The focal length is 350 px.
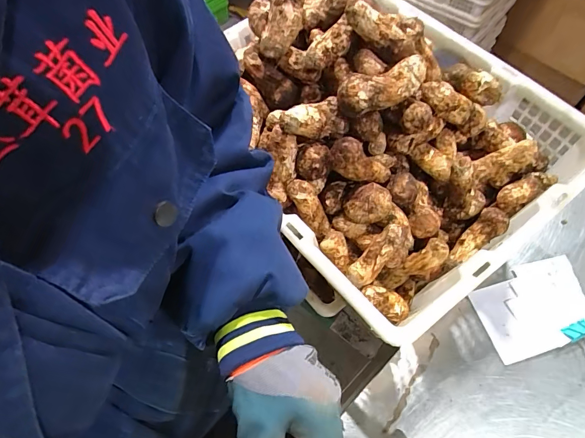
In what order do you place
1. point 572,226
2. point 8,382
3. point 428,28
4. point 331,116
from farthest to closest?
point 572,226, point 428,28, point 331,116, point 8,382

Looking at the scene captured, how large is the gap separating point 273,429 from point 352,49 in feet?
1.313

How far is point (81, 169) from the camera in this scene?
15.5 cm

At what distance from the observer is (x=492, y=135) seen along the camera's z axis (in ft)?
1.427

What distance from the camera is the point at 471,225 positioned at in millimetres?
422

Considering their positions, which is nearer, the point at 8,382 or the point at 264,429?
the point at 8,382

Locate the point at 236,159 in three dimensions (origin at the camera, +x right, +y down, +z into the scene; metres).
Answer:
(-0.047, -0.050, 0.307)

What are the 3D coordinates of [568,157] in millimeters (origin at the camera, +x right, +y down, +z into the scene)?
(339, -75, 427)

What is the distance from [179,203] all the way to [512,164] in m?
0.388

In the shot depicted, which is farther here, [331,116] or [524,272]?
[524,272]

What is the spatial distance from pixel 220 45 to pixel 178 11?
0.187ft

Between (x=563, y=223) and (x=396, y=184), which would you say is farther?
(x=563, y=223)

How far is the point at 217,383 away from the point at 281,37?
1.364 ft

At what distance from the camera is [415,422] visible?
0.444m

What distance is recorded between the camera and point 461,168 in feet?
1.231

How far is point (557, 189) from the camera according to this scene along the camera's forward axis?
0.367 meters

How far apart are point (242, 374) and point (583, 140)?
1.507 feet

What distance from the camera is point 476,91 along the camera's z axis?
451mm

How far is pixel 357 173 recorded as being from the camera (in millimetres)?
391

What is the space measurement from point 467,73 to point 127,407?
1.742ft

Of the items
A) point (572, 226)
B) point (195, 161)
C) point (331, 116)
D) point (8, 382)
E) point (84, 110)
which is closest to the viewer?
point (8, 382)

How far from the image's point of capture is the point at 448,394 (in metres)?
0.457

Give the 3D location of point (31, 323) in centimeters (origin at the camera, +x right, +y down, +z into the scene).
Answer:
(-10.2, 4.1, 14.1)
